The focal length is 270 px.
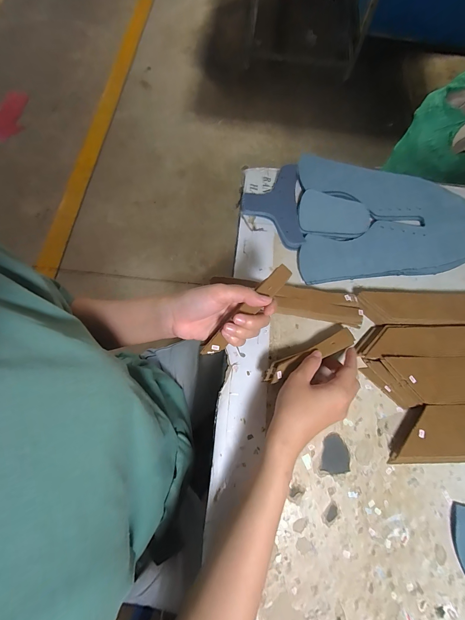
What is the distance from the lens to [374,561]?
11.85 inches

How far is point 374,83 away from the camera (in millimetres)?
1730

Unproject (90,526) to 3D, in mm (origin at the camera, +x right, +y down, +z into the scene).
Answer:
(-91, 138, 182)

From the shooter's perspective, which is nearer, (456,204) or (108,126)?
(456,204)

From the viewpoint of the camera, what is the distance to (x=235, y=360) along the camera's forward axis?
0.353 m

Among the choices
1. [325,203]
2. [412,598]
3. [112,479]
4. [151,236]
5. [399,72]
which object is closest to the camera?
[112,479]

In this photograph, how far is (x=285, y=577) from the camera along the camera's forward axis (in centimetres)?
29.6

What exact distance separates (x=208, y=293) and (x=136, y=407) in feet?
0.405

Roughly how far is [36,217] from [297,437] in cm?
167.6

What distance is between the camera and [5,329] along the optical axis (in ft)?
0.610

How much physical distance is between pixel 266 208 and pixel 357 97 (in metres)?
2.098

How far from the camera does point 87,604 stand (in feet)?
0.549

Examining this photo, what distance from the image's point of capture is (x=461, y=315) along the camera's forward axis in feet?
1.170

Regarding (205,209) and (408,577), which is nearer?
(408,577)

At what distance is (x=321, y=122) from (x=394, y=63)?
1.753ft

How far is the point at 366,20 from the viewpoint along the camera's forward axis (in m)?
1.655

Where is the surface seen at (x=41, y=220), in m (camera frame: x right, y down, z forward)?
(-1.000, -0.474, 1.398)

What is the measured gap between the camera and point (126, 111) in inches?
59.84

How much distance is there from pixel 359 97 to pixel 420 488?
2.358 metres

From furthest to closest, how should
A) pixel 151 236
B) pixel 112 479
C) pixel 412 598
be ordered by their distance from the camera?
pixel 151 236 → pixel 412 598 → pixel 112 479

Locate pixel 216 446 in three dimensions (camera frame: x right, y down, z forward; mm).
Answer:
(-19, 161, 329)

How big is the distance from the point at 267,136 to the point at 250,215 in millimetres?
1487

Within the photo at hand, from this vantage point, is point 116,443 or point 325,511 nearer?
point 116,443
